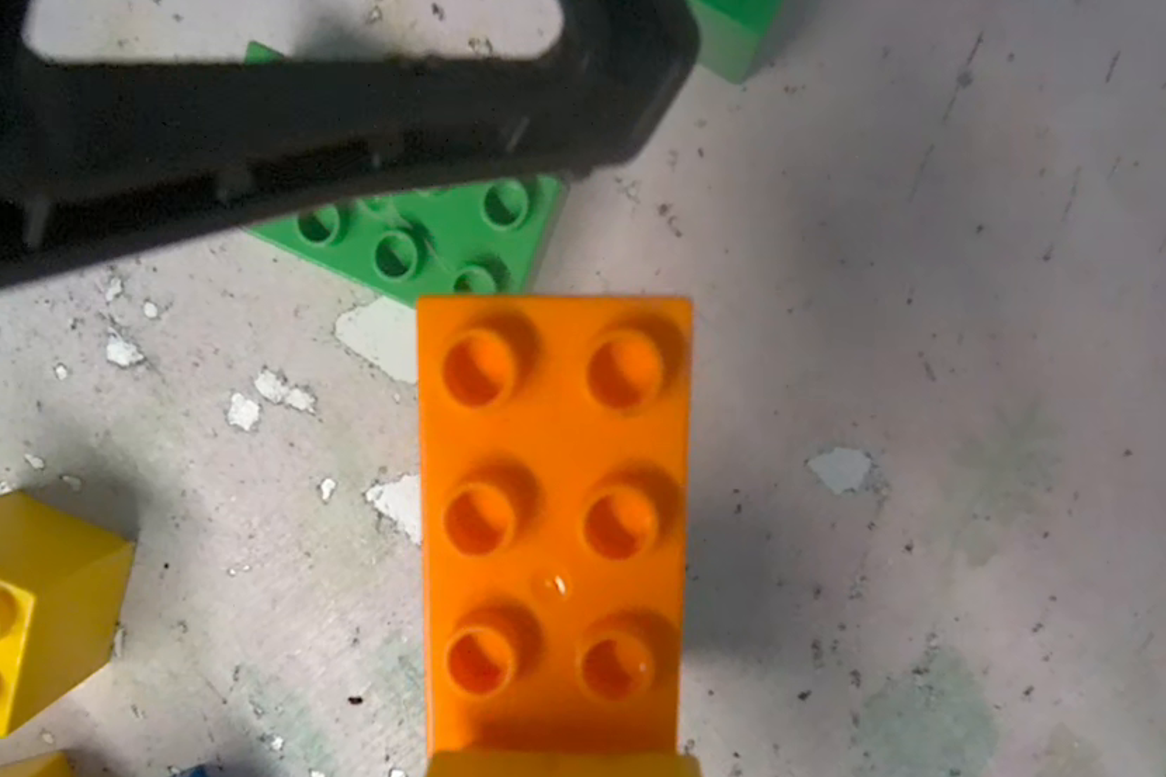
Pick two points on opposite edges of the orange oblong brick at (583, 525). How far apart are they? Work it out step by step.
Physical span ≈ 3.0 cm
Endpoints: (423, 525), (684, 525)
Apparent span = 684 − 423 = 261 px
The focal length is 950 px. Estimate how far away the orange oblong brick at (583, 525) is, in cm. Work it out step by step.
Distance from the camera = focal length × physical span ÷ apparent span = 950 × 3.0 ÷ 261 = 10.9 cm
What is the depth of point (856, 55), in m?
0.187
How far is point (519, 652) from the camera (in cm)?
11.0
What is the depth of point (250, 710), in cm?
23.1
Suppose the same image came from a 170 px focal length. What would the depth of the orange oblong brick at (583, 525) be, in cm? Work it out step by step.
Distance from the camera = focal length × physical span ÷ apparent span = 170 × 3.0 ÷ 261 = 2.0 cm
